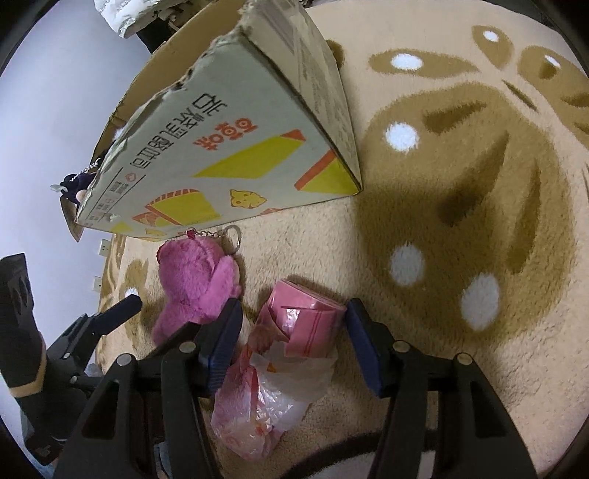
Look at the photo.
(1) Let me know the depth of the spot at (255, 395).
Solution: Around 10.5 cm.
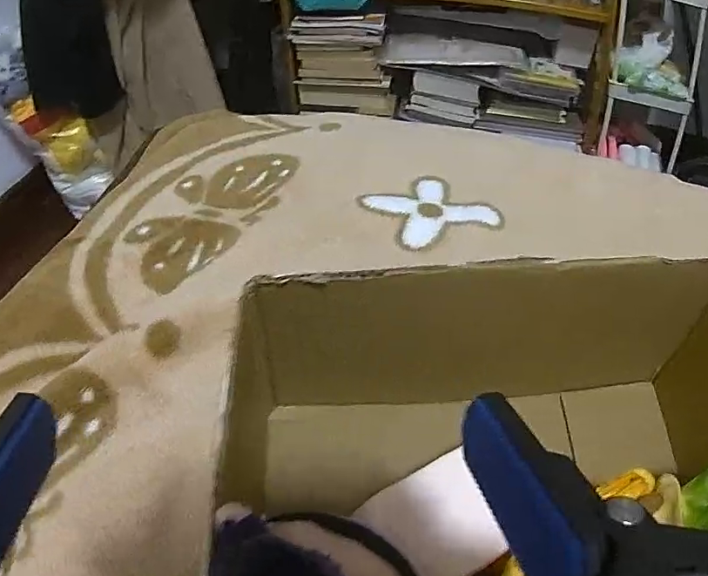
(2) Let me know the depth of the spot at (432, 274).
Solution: Around 21.5 cm.
